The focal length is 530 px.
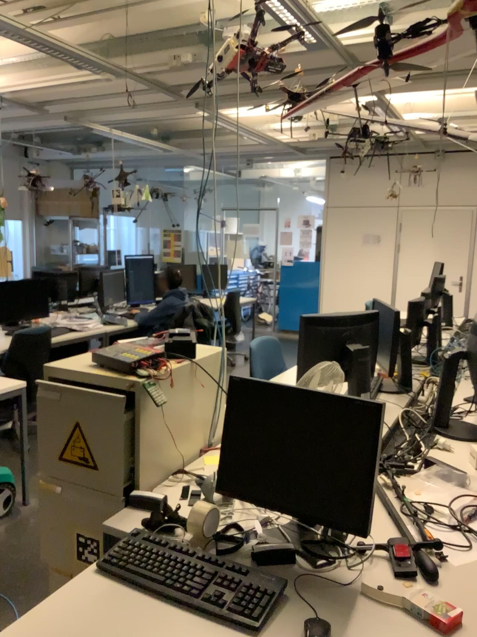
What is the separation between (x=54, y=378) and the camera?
1854mm

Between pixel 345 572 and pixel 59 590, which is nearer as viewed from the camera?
pixel 59 590

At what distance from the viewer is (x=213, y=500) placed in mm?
1684

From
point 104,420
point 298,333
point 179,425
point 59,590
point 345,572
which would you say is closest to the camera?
point 59,590

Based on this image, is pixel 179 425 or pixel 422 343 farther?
pixel 422 343

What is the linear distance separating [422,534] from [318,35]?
1403 mm

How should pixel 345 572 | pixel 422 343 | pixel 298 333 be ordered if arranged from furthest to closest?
pixel 422 343, pixel 298 333, pixel 345 572

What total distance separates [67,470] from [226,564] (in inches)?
28.8

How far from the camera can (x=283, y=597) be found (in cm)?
124

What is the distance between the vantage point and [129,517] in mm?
1579

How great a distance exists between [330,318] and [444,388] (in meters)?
0.62

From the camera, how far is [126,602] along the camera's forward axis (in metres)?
1.22

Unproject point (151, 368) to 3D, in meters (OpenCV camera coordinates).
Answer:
(-0.29, 0.19, 1.82)

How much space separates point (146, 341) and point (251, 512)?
0.72 m

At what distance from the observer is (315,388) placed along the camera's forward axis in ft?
6.10

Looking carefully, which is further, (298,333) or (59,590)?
(298,333)

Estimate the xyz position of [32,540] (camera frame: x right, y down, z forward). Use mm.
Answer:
(-1050, 1168, 2727)

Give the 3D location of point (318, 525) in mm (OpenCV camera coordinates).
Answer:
(221, 587, 1466)

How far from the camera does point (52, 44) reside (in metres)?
3.52

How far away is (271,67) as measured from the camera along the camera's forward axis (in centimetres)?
241

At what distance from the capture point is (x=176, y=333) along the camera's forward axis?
6.74 ft

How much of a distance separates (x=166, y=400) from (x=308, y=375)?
0.55m

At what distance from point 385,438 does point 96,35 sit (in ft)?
11.9
